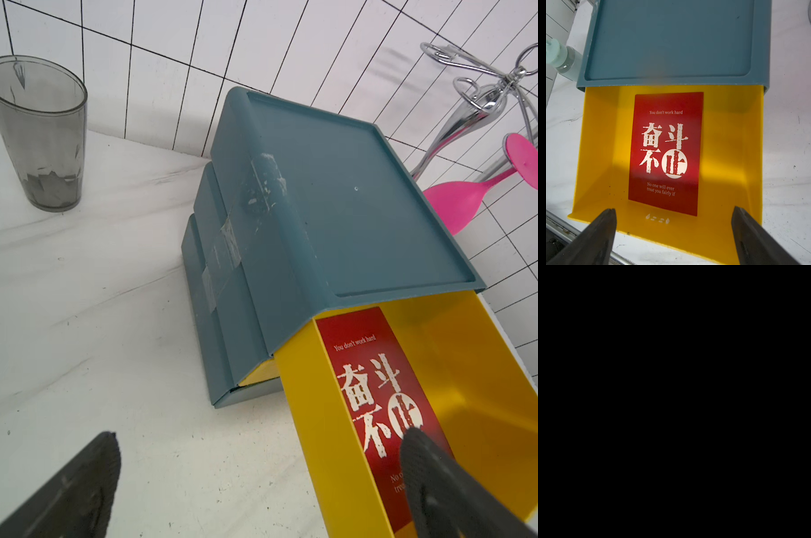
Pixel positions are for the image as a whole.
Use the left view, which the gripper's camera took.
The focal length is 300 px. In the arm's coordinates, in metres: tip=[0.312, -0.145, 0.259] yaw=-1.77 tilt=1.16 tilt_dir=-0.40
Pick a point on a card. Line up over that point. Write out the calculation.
Card: at (381, 405)
Where the gripper would land: (141, 487)
Error right in the image ≈ 0.150 m
Error up in the image ≈ 0.045 m
Image right, in the arm's axes = (cos(yaw), sin(yaw)) = (cos(-1.77), sin(-1.77)) = (-0.198, -0.980)
Image up, in the arm's axes = (-sin(yaw), cos(yaw)) = (0.980, -0.198)
Move = error right * image right + error up * image up = 0.150 * (-0.198, -0.980) + 0.045 * (0.980, -0.198) = (0.014, -0.156) m
Goal = tip + move = (0.312, -0.145) + (0.014, -0.156) = (0.326, -0.301) m
Length of the move = sqrt(0.014^2 + (-0.156)^2) = 0.157 m
Lined up before the move (within 0.02 m)? 0.157 >= 0.02, so no
